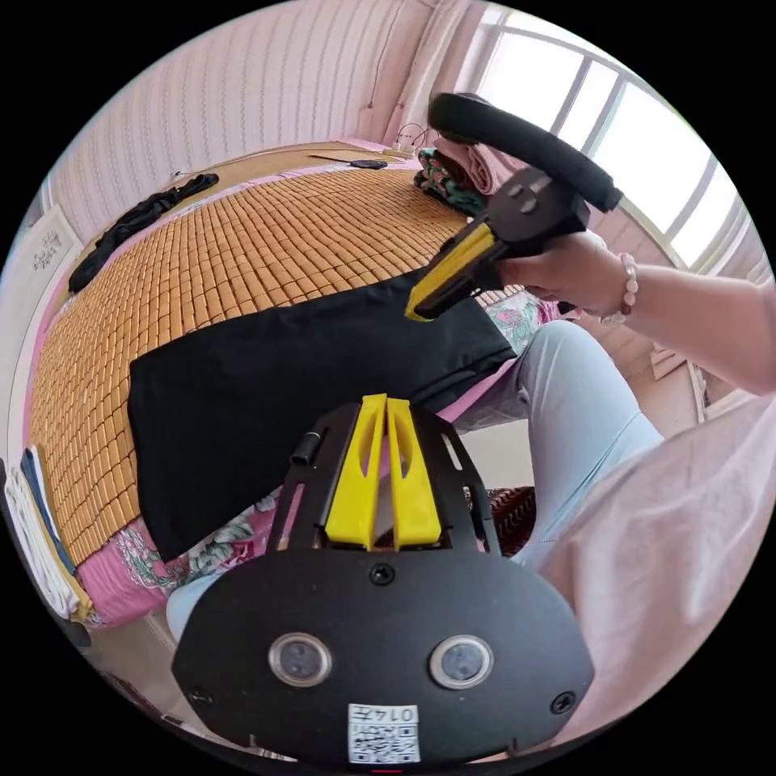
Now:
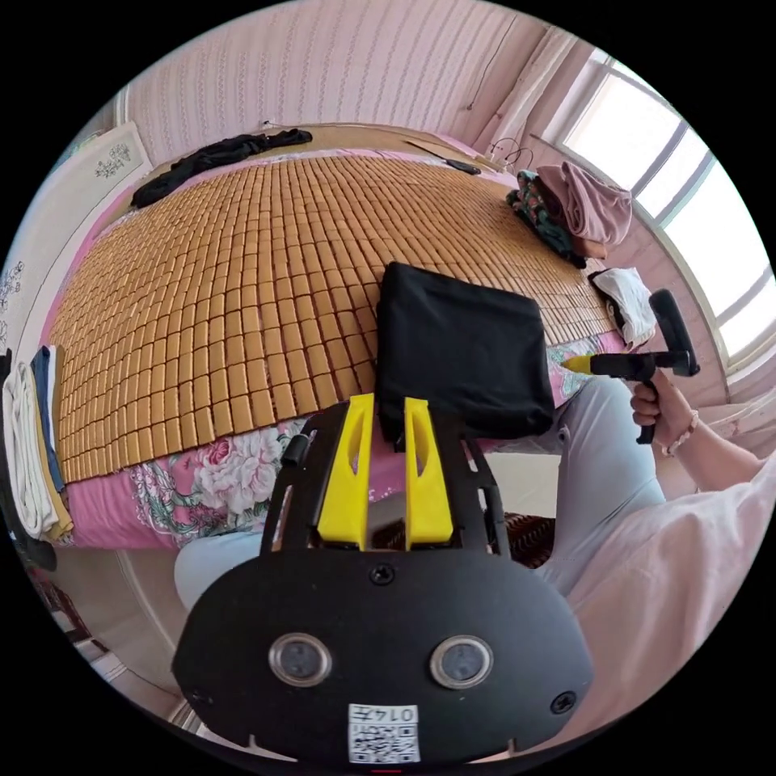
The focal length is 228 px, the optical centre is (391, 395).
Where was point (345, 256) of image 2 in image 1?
[243, 290]
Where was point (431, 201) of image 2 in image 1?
[330, 207]
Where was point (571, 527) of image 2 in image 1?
[549, 495]
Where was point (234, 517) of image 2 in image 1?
[195, 561]
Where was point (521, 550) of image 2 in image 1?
[508, 532]
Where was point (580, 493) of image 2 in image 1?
[551, 457]
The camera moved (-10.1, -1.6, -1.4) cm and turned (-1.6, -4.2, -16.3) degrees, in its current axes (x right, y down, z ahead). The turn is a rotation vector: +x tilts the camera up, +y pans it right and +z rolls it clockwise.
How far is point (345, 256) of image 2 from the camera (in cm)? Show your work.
In image 1: (243, 290)
Lens distortion: too large to triangulate
Depth by eye ≈ 38.5 cm
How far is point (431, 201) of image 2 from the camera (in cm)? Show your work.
In image 1: (330, 207)
Lens distortion: too large to triangulate
Depth by eye ≈ 55.1 cm
